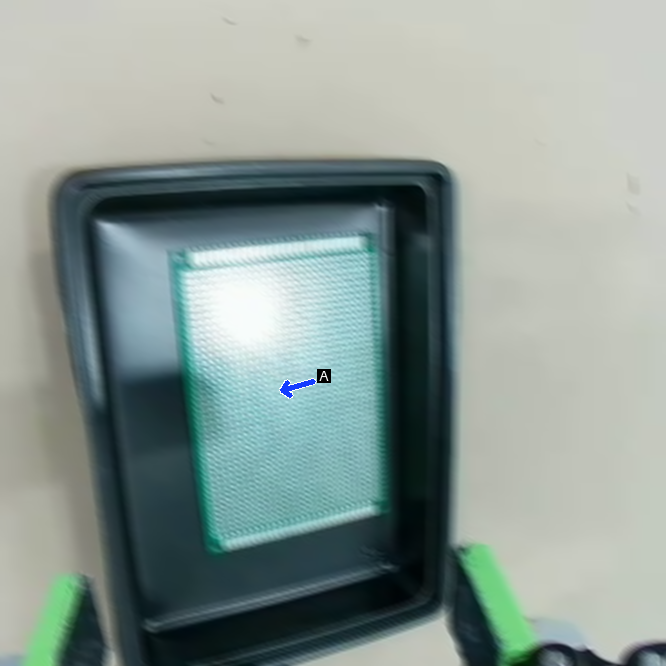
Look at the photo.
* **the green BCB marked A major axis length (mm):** 118
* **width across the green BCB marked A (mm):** 80
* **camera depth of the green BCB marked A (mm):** 249
